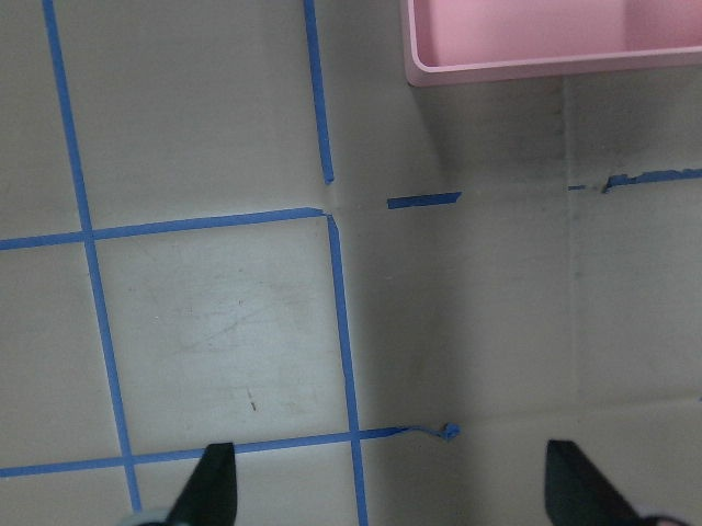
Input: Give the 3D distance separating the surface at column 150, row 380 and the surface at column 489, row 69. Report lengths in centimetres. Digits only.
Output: 43.7
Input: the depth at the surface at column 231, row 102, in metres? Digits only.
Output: 0.485
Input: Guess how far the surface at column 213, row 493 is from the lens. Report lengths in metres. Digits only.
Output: 0.121
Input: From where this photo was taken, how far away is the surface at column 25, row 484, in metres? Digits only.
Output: 0.535
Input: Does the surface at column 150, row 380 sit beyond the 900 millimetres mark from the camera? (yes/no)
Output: No
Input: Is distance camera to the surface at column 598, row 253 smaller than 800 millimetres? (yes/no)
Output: Yes
